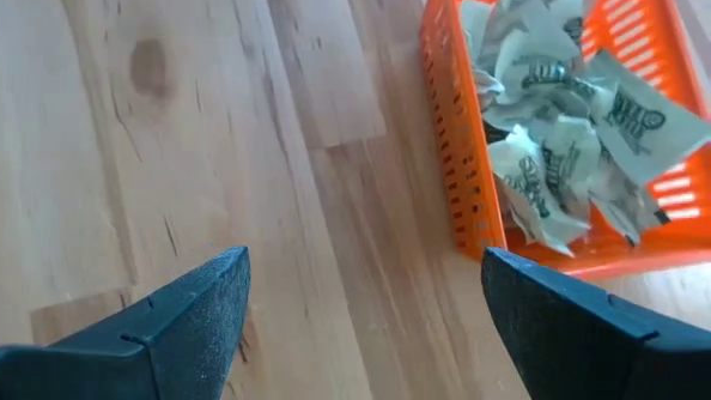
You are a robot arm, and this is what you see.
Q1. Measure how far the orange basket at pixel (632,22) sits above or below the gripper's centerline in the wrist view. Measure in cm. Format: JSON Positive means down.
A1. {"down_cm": -6.9}

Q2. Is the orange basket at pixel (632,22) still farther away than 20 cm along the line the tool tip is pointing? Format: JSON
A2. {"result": false}

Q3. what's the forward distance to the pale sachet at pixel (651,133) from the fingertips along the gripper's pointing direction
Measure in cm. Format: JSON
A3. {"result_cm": 7.4}

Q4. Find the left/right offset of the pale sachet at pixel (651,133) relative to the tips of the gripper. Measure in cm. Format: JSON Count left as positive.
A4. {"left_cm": -13.0}

